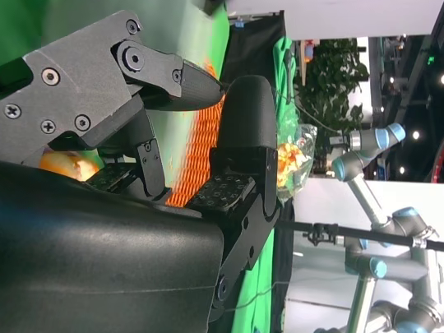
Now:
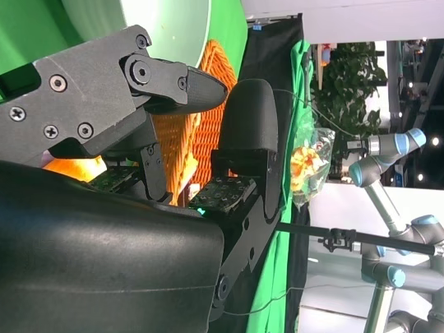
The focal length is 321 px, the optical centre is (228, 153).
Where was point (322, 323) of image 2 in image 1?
[308, 315]
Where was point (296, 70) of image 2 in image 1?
[278, 67]
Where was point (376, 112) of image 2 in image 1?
[359, 107]
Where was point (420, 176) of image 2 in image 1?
[402, 169]
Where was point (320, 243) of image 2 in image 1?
[304, 238]
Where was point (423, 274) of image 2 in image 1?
[403, 264]
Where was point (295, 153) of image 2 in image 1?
[279, 149]
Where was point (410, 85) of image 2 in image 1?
[391, 80]
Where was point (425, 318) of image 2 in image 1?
[406, 307]
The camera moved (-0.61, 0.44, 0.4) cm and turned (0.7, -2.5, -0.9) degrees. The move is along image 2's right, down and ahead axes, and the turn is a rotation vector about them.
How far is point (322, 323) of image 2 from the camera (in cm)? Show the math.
Same point in image 1: (308, 315)
Lens distortion: small
With the camera's turn undone = (308, 315) rotated by (-0.7, 2.5, 0.9) degrees = (321, 323)
Disparity in x = 321 - 322 = -1 px, too small to triangulate
Depth ~ 177.6 cm
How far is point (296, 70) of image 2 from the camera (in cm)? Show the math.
Same point in image 1: (278, 67)
Lens distortion: small
With the camera's turn undone = (278, 67) rotated by (-0.7, 2.5, 0.9) degrees = (294, 71)
Disparity in x = 294 - 296 = -2 px, too small to triangulate
Depth ~ 112.8 cm
